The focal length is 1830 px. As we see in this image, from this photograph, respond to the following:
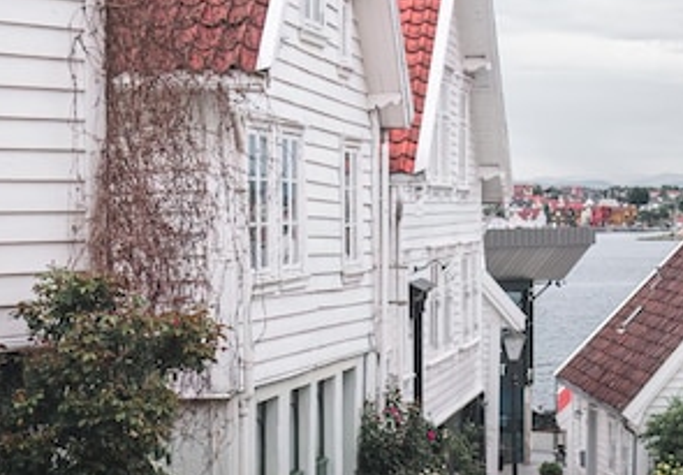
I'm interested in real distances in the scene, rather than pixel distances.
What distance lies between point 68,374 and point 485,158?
23.0 metres

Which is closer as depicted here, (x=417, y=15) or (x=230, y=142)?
(x=230, y=142)

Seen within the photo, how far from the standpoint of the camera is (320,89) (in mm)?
20236

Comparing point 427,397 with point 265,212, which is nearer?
point 265,212

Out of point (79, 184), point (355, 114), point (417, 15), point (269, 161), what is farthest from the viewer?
point (417, 15)

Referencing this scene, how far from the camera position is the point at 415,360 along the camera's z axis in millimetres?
26566

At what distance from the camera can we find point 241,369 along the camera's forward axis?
1699 cm

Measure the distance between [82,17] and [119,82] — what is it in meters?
0.98

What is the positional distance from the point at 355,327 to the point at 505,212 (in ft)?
59.9

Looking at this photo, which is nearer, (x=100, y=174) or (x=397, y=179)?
(x=100, y=174)

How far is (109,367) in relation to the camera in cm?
1262

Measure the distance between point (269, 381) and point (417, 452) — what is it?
5654 mm

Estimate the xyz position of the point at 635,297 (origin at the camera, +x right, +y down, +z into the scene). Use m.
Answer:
(7.25, 1.48, 44.82)

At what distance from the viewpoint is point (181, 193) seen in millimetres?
15798

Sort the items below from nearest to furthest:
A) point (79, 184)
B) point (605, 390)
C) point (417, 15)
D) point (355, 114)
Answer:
point (79, 184), point (355, 114), point (417, 15), point (605, 390)

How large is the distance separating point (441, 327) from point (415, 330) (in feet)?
14.5

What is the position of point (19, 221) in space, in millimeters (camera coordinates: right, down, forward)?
(-2344, -117, 13596)

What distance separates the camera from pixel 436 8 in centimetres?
2678

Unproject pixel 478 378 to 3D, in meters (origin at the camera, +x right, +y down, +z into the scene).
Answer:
(2.64, 2.74, 35.37)

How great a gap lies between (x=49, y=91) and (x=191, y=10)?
2472mm

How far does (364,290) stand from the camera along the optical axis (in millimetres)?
22800

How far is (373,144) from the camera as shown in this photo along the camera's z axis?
2335cm

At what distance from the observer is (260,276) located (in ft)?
57.7
